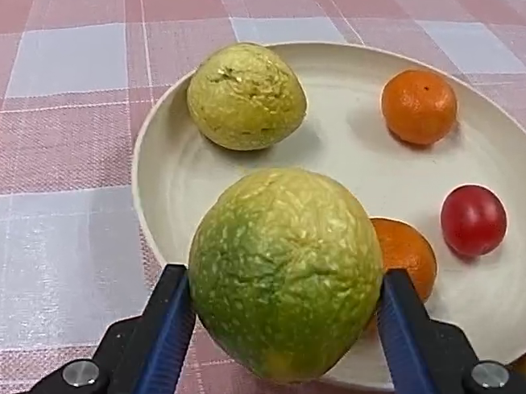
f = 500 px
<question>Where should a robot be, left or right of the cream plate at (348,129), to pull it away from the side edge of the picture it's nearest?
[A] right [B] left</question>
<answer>[B]</answer>
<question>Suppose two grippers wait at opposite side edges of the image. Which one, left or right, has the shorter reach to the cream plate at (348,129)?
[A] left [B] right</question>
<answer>[B]</answer>
